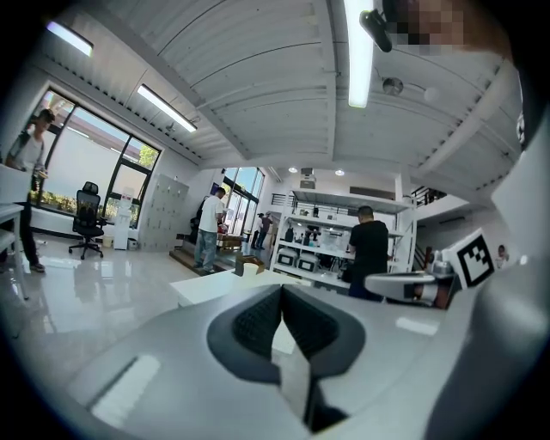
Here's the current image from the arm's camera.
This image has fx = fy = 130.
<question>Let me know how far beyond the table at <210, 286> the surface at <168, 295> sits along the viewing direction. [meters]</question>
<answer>Roughly 0.71 m.</answer>
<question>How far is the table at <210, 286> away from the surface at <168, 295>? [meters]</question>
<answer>Close to 1.48 m.</answer>
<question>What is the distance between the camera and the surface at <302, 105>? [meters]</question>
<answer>Approximately 1.38 m.</answer>
